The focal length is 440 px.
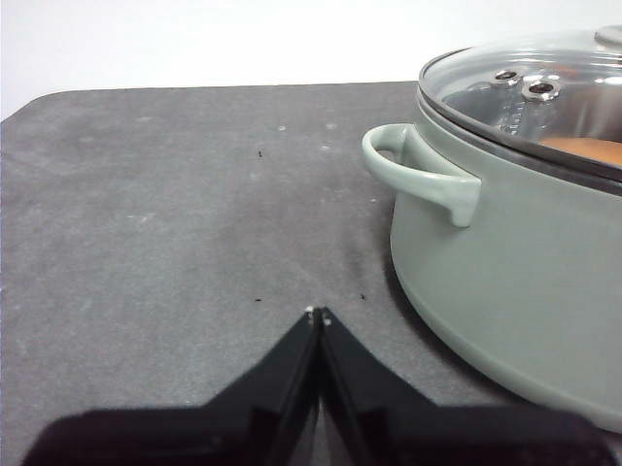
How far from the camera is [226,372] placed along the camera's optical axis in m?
0.25

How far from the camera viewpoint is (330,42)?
707 mm

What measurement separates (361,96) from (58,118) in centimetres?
42.5

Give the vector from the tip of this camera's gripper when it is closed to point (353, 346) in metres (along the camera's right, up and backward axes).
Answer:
(0.008, 0.000, 0.029)

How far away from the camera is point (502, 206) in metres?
0.18

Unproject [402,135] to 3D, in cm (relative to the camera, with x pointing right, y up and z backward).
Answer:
(4.6, 5.3, -23.9)

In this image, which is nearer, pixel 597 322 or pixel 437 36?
pixel 597 322

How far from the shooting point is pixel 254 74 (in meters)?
0.72

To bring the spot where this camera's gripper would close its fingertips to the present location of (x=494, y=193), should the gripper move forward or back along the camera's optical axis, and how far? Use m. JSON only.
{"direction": "forward", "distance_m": 0.051}

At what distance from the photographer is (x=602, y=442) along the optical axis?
0.05 meters

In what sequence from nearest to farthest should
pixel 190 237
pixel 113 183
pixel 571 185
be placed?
pixel 571 185 < pixel 190 237 < pixel 113 183

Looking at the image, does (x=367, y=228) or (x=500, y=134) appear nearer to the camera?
(x=500, y=134)

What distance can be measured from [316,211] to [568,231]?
0.827 feet

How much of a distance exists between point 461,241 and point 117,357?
206 millimetres

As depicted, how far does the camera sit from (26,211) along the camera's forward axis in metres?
0.40

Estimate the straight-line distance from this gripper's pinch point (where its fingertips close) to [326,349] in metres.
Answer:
0.03

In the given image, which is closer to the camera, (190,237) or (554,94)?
(554,94)

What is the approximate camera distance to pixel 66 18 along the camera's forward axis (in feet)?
2.16

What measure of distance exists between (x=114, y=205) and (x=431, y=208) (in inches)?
12.29

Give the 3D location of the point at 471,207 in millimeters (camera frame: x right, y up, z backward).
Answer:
(66, 11, -190)

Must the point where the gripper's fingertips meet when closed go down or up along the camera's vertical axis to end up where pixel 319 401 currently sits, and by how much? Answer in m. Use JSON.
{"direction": "down", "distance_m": 0.020}

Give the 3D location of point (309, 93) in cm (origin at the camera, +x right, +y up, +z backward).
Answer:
(-1.4, 21.6, -67.9)

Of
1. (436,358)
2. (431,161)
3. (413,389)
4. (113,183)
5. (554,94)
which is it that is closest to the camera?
(413,389)

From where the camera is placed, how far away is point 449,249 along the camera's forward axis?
0.699 feet

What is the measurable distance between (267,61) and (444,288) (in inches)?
23.52

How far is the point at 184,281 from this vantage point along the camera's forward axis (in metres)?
0.32

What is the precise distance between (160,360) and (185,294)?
0.06 metres
